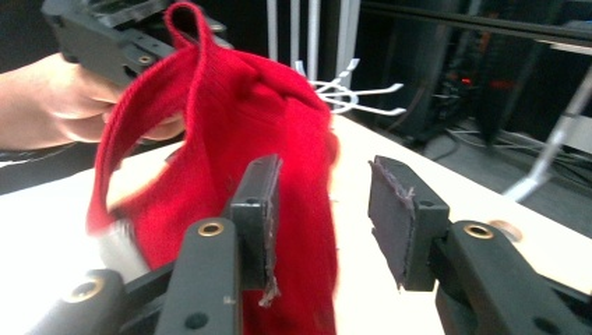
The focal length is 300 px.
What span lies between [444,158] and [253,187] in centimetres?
191.5

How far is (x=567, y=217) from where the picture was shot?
1.376 m

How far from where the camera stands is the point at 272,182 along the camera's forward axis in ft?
0.271

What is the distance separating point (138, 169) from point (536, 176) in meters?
1.781

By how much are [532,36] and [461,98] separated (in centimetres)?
101.7

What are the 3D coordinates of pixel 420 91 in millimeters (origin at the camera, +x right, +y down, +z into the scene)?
(684, -413, 1649)

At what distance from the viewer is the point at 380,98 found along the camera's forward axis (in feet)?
5.635

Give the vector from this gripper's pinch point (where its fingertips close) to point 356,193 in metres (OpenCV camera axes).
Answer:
(0.098, 0.039, 0.419)

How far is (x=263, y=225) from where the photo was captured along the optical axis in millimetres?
72

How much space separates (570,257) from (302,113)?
49.1cm

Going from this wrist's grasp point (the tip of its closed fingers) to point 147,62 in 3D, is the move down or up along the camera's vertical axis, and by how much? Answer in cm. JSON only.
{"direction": "up", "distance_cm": 5.8}

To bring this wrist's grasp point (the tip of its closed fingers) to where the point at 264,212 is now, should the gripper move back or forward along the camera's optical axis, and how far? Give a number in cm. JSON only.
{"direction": "back", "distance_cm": 4.1}

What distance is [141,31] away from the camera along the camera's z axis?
0.178 m

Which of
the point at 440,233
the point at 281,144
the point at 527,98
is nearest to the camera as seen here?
the point at 440,233

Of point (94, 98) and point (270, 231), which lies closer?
point (270, 231)

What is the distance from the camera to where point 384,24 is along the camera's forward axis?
4.782 feet

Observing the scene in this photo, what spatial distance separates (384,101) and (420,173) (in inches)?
50.86

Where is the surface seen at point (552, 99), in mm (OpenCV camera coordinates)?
(1524, -400, 1788)

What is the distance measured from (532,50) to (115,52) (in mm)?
1689

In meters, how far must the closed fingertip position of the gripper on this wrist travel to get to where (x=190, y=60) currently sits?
0.080

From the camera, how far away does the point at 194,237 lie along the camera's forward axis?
0.212 ft

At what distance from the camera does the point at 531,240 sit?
44.6 centimetres

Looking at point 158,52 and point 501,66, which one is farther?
point 501,66

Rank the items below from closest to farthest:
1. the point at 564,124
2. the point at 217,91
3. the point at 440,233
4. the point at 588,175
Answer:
1. the point at 440,233
2. the point at 217,91
3. the point at 564,124
4. the point at 588,175

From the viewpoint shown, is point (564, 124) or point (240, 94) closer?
point (240, 94)

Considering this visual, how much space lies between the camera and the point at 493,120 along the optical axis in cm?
162.1

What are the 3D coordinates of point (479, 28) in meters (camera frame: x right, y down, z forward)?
(0.635, -0.478, 1.039)
